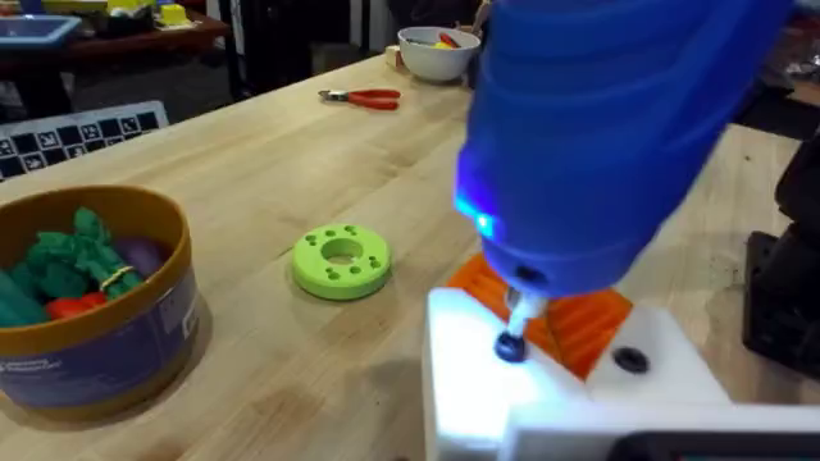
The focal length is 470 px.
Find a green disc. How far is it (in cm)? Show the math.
Pixel: (340, 251)
Edge pixels: (294, 261), (390, 261)
Apparent span = 390 − 294 = 96 px
True span ≈ 8.2 cm
Distance from the camera = focal length × true span / apparent span = 470 × 8.2 / 96 = 40.1 cm
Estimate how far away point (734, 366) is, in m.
0.370
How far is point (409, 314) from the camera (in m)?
0.388
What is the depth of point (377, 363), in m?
0.346
